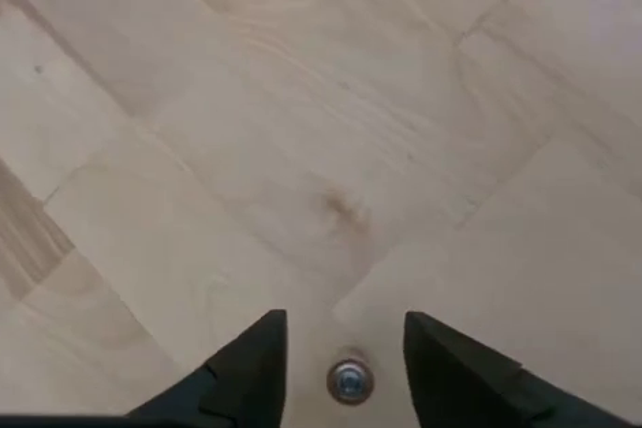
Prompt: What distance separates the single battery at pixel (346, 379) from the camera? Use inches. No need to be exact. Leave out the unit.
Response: 5

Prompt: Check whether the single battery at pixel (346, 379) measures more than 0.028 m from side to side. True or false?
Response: false

